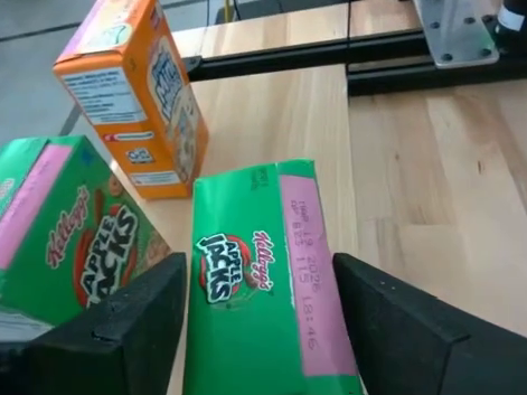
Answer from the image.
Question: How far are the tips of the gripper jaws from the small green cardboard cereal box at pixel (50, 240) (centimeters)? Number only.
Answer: 7.9

